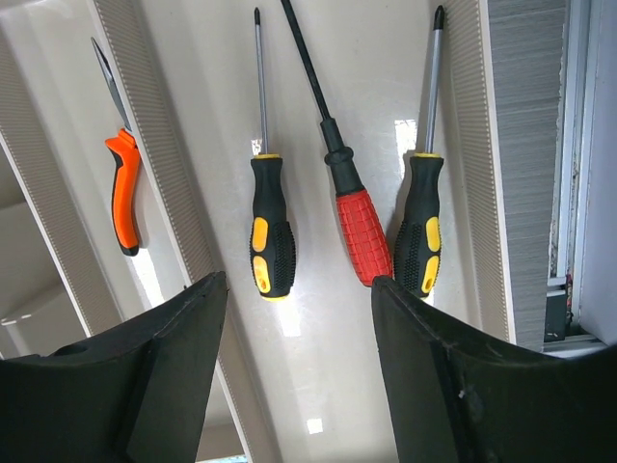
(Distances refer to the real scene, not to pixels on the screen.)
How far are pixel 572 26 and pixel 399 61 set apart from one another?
0.292 meters

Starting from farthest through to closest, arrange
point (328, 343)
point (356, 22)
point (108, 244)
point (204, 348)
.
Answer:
1. point (108, 244)
2. point (328, 343)
3. point (356, 22)
4. point (204, 348)

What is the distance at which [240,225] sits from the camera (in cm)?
23.7

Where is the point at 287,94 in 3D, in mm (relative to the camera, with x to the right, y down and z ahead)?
(-9, -80, 213)

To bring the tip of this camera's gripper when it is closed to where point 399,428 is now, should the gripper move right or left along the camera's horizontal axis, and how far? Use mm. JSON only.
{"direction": "right", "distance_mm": 30}

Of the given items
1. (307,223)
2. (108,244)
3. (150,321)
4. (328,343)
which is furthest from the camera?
(108,244)

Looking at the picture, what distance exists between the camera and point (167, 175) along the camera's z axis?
0.202 m

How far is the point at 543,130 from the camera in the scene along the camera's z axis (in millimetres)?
395

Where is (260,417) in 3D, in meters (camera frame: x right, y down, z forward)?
(-0.030, 0.129, 0.268)

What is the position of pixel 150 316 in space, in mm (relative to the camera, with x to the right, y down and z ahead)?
(-39, 21, 98)

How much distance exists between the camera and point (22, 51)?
27.0 cm

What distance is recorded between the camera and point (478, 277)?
23.1 cm

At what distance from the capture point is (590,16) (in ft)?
1.225

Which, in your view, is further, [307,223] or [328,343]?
[328,343]

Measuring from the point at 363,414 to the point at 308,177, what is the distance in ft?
0.581

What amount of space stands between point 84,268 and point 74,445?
27.7 centimetres

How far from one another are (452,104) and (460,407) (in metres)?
0.180

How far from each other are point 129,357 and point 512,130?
17.06 inches

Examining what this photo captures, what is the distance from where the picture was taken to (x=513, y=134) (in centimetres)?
39.7

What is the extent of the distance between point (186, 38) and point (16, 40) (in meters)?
0.156

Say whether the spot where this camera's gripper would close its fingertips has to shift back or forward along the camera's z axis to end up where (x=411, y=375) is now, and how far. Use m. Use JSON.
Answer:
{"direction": "back", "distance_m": 0.053}

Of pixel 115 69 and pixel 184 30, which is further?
pixel 184 30

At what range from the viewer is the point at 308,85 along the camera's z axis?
212 mm

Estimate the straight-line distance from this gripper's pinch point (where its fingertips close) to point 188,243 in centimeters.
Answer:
8.9

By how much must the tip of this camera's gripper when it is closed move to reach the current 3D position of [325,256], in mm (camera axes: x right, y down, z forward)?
(16, -5, 91)

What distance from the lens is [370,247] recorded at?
21.6 centimetres

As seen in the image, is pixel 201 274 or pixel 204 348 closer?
pixel 204 348
